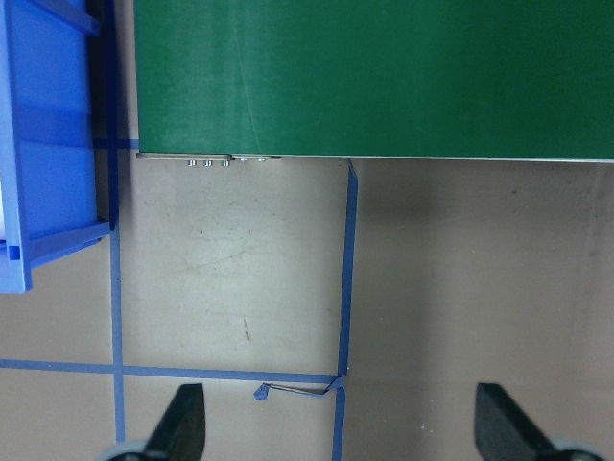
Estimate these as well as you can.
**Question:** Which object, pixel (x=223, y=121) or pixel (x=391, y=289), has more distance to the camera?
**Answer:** Pixel (x=391, y=289).

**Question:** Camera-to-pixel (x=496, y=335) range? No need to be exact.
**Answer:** Roughly 0.46 metres.

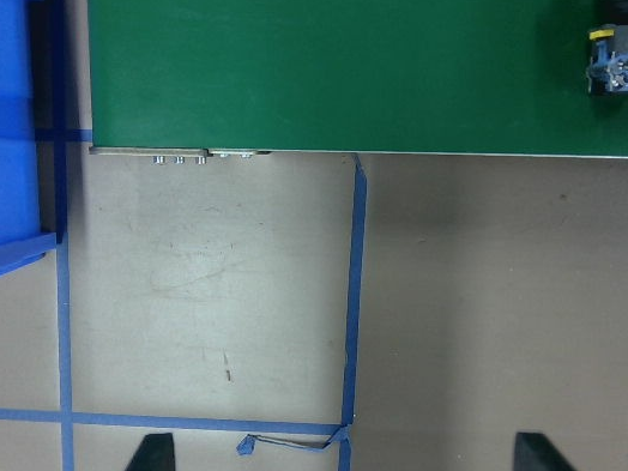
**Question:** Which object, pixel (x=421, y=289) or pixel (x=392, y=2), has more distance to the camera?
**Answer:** Pixel (x=421, y=289).

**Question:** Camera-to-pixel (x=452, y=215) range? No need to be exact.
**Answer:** Roughly 0.45 metres.

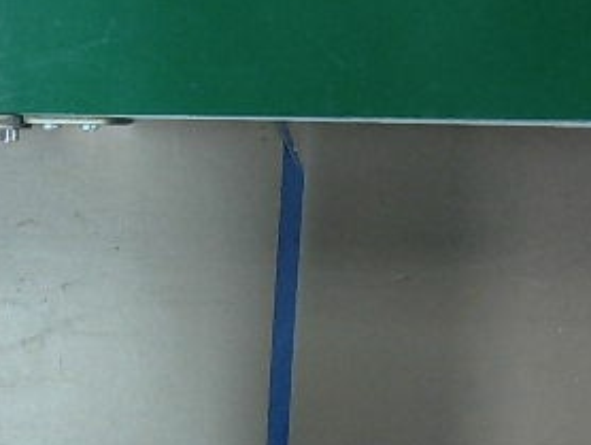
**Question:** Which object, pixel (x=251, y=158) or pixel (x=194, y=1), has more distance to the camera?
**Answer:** Pixel (x=251, y=158).

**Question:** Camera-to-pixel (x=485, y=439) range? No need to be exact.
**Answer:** Roughly 0.46 metres.

